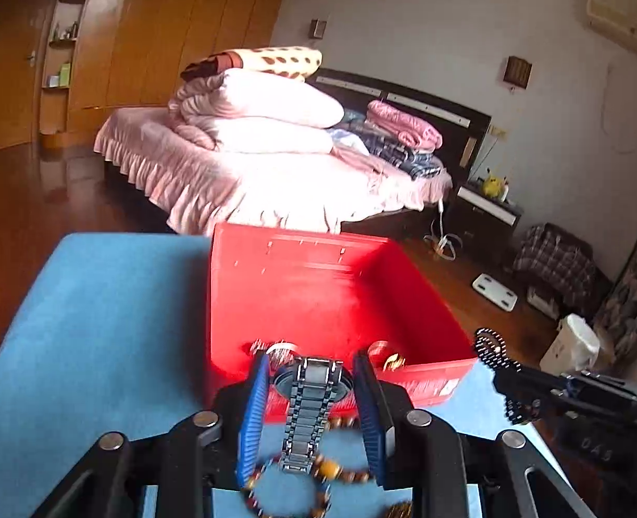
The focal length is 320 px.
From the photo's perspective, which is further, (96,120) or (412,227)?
(96,120)

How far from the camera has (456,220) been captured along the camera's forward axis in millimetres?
2123

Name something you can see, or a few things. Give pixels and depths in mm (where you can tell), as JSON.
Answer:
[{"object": "red box", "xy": [415, 381], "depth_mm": 253}, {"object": "silver metal watch", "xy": [311, 390], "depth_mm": 106}, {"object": "multicoloured bead bracelet", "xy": [289, 500]}, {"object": "blue-covered table", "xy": [102, 337], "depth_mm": 256}]

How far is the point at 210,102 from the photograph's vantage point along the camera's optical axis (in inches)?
40.75

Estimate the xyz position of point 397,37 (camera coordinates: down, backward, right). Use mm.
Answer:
(-2050, -2379, 732)

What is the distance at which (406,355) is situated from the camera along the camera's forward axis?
0.356m

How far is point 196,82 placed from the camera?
1.085 metres

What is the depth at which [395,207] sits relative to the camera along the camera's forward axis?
1701 mm

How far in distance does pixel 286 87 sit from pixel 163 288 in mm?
1059

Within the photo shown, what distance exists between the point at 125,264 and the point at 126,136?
5.102 ft

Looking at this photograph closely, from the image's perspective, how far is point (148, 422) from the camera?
0.669 ft

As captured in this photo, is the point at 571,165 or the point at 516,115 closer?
the point at 571,165

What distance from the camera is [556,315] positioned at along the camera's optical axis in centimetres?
167.3

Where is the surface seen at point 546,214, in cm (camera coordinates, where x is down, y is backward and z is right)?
(-36.1, -198.8, 174.4)

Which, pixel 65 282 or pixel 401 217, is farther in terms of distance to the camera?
pixel 401 217

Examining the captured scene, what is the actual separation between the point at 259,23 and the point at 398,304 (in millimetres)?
3992

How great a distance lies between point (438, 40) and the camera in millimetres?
2158

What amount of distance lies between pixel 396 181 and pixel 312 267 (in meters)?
1.311
